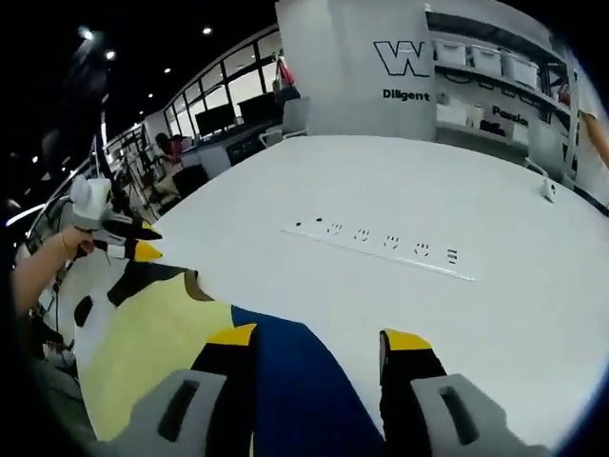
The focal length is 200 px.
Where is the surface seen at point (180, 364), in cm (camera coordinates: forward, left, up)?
(15.1, 15.0, -13.9)

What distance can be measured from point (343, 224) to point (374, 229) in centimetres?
4.9

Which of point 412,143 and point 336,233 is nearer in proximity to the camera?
point 336,233

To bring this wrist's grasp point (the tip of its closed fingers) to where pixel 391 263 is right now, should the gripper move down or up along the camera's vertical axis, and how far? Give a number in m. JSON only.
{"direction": "up", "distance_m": 0.026}

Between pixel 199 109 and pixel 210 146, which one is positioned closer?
pixel 210 146

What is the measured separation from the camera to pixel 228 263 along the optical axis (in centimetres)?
27.5

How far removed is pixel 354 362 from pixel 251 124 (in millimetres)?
2689

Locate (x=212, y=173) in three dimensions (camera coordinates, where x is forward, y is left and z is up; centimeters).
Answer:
(202.0, 120.3, 75.4)

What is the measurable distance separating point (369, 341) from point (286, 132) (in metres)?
2.18

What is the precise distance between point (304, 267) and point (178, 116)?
261.75 inches

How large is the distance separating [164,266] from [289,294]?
26.3cm

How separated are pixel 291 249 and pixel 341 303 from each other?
10.8cm

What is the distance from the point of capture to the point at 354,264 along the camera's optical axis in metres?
0.23

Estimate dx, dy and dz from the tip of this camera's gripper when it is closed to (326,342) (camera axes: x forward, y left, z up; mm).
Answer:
(40, 2, -40)

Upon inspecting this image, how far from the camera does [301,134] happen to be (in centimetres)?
169.7

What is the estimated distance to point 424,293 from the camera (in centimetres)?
18.5

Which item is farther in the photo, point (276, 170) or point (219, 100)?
point (219, 100)

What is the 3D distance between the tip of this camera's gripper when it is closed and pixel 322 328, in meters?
0.06

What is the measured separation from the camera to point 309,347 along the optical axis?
15.1 centimetres

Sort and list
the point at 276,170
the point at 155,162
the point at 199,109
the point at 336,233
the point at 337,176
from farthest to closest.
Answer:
the point at 199,109 → the point at 155,162 → the point at 276,170 → the point at 337,176 → the point at 336,233

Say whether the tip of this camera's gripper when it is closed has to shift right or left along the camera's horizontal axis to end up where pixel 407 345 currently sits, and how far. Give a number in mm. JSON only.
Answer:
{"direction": "right", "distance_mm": 33}

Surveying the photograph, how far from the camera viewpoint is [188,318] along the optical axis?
197mm

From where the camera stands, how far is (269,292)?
0.22m

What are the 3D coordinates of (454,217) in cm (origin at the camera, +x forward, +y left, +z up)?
(26.6, -22.1, 3.4)

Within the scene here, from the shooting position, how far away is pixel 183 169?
6.907ft

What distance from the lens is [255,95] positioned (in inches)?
112.68

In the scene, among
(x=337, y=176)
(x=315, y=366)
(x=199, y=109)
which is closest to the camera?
(x=315, y=366)
